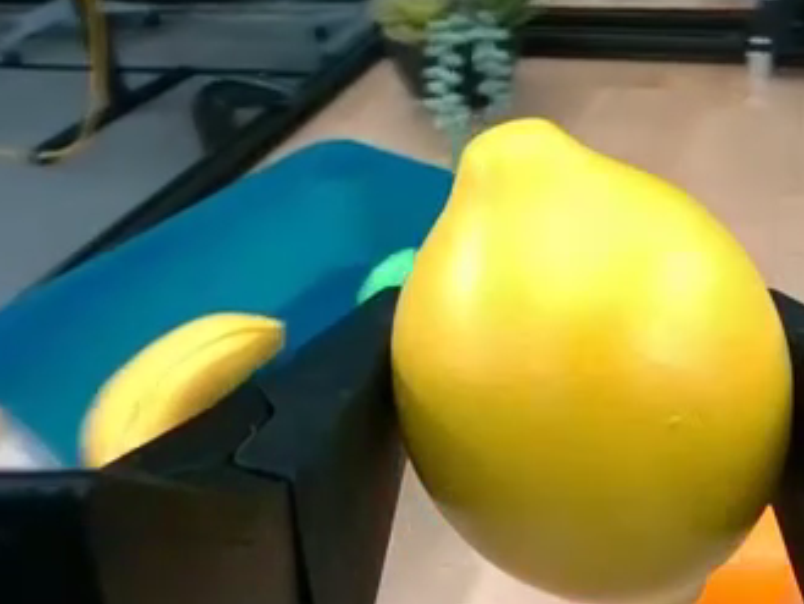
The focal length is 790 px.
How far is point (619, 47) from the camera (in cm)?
63.4
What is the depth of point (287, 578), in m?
0.07
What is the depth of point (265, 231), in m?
0.39
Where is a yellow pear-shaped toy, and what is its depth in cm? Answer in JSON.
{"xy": [592, 355], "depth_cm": 6.5}
